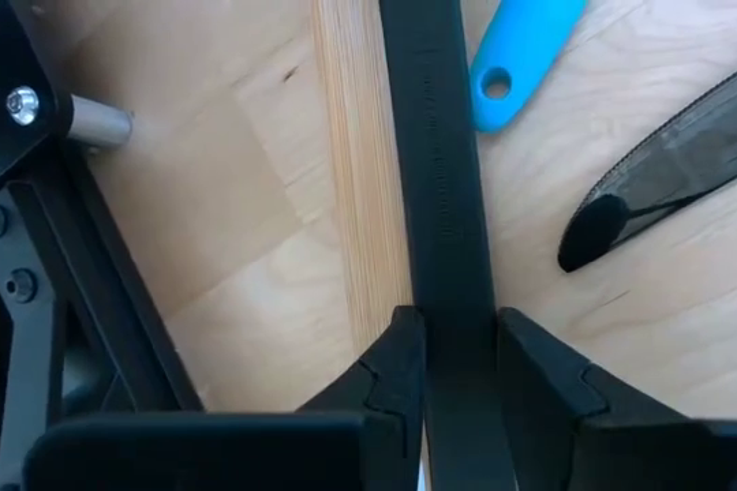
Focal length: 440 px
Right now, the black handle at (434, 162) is 40 millimeters from the gripper tips.
